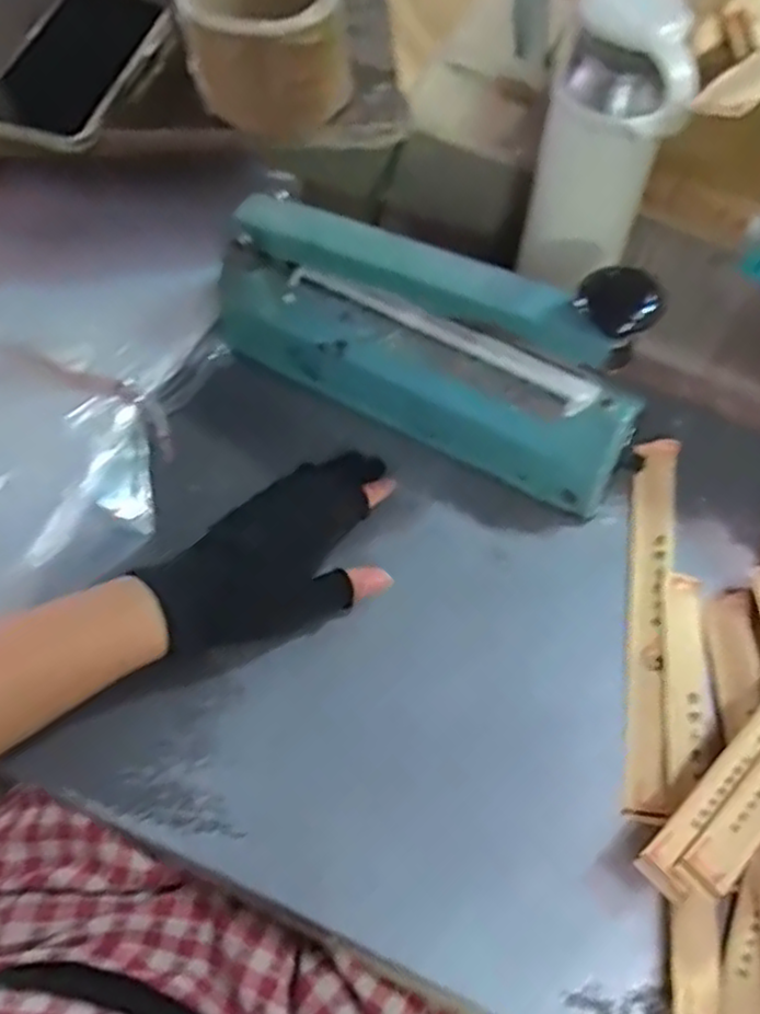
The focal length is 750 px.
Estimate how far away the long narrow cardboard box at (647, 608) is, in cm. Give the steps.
Opposite edges: (654, 441), (644, 821)
Physical size ≈ 25.4 cm
Size in pixels = √((654 - 644)² + (821 - 441)²) = 380 px
Distance = focal length × physical size / size in pixels = 750 × 25.4 / 380 = 50.1 cm
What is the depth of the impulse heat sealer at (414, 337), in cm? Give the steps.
Opposite edges: (220, 320), (643, 404)
Physical size ≈ 28.0 cm
Size in pixels = √((643 - 220)² + (404 - 320)²) = 431 px
Distance = focal length × physical size / size in pixels = 750 × 28.0 / 431 = 48.7 cm
